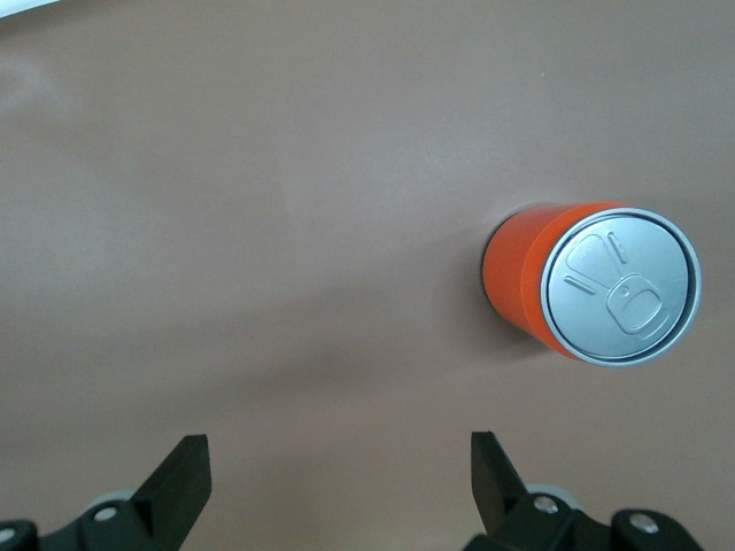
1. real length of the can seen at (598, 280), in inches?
Roughly 9.7 in at its longest.
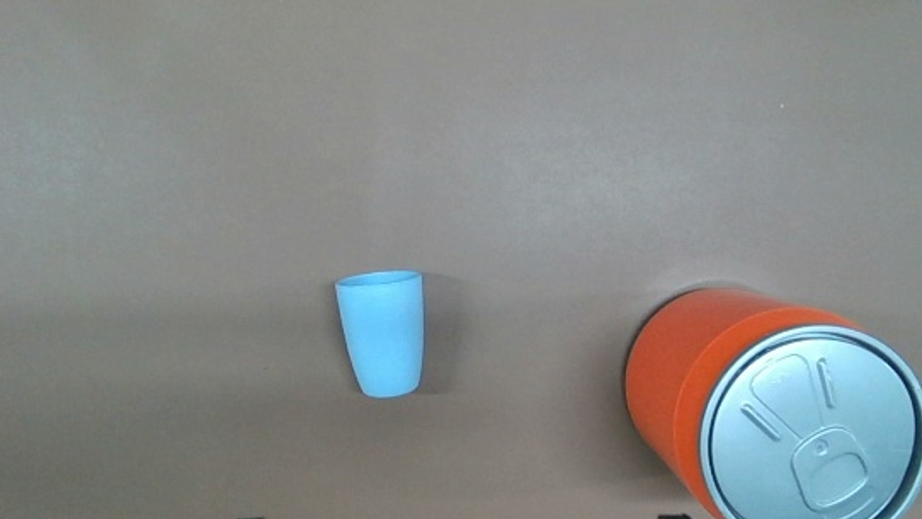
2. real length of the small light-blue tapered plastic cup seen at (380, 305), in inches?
Roughly 4.7 in at its longest.
